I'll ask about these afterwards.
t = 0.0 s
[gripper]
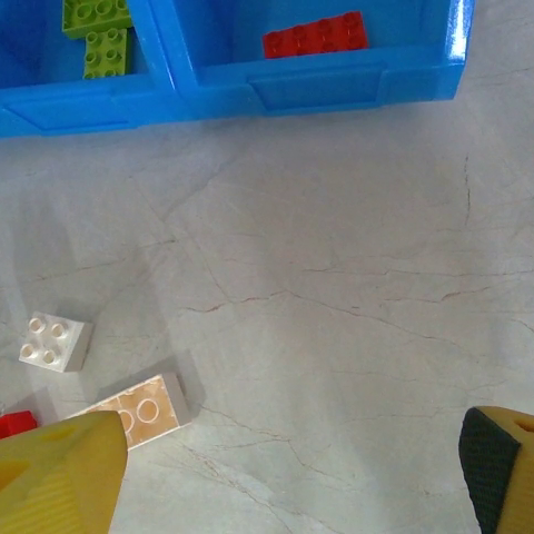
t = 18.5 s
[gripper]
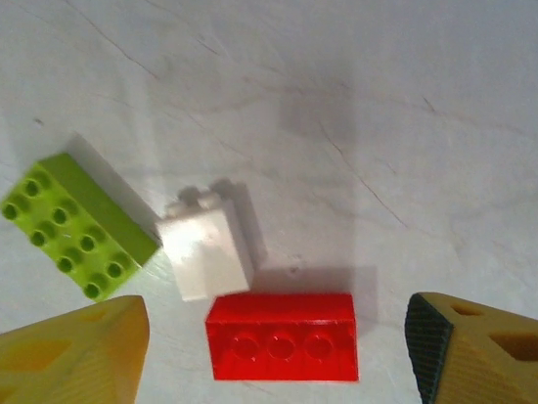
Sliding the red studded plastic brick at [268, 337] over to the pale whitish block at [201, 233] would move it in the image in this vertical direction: up.
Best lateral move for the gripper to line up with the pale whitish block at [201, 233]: left.
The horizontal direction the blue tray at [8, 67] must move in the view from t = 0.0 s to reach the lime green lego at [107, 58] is right.
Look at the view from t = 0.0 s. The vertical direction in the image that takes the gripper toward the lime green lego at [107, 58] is up.
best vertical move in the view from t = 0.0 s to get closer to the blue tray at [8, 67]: up
